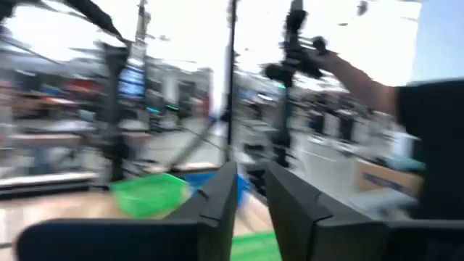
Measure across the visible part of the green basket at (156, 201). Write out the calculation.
Actual size: about 16.7 cm
Opposite edges: (116, 202), (183, 189)
Size in the image = sqrt((183 - 116)^2 + (202 - 189)^2) = 68 px
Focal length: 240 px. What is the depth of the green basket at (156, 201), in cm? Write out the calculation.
Distance = focal length * actual size / size in the image = 240 * 16.7 / 68 = 58.9 cm
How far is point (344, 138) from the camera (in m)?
3.42
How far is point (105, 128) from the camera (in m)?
0.67
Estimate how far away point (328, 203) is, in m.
0.07
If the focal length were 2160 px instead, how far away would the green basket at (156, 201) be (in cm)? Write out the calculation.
Distance = focal length * actual size / size in the image = 2160 * 16.7 / 68 = 530.5 cm
